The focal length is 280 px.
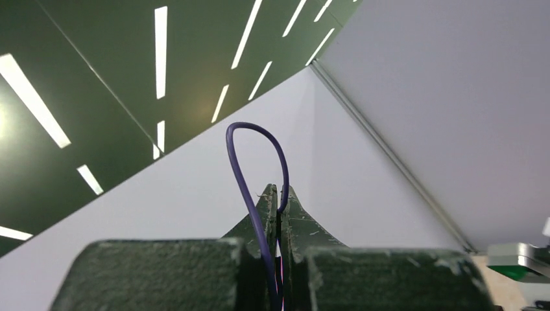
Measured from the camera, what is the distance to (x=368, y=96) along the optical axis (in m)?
1.035

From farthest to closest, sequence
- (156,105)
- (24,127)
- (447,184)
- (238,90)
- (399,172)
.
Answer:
(238,90), (156,105), (24,127), (399,172), (447,184)

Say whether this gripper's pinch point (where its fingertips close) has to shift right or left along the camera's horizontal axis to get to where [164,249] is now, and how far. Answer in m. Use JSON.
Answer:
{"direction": "left", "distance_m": 0.016}

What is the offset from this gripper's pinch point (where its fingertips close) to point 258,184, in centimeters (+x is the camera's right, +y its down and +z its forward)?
(-6.5, 7.0, 71.9)

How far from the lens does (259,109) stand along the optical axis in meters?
0.964

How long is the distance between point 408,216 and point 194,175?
78.6 cm

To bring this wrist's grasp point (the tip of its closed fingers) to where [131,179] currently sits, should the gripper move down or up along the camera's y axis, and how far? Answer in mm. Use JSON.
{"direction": "down", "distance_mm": 44}

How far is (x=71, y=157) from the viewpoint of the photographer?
2486mm

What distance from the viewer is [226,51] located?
282.4 cm

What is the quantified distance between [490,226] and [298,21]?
264.9 centimetres

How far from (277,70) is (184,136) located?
144.3 centimetres

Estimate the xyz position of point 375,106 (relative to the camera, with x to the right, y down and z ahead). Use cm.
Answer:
(35.6, -18.2, 104.1)

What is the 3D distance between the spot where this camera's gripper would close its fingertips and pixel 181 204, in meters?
0.682

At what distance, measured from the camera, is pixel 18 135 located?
2020mm

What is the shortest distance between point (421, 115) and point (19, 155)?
273.3 cm

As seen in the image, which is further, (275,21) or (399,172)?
(275,21)

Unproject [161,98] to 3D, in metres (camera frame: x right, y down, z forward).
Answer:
(-1.178, -0.568, 2.791)

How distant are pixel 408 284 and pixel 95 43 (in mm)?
2537

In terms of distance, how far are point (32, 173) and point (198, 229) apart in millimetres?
2370

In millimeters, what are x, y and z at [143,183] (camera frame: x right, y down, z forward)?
(-365, 76, 749)

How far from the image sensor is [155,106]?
2.836 meters

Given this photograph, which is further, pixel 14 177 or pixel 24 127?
pixel 14 177

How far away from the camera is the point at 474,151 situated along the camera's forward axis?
864 mm

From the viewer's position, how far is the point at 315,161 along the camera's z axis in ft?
3.201

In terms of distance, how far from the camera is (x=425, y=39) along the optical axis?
79.0cm

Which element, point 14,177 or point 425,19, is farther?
point 14,177

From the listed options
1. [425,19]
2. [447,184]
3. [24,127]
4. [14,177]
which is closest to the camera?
[425,19]
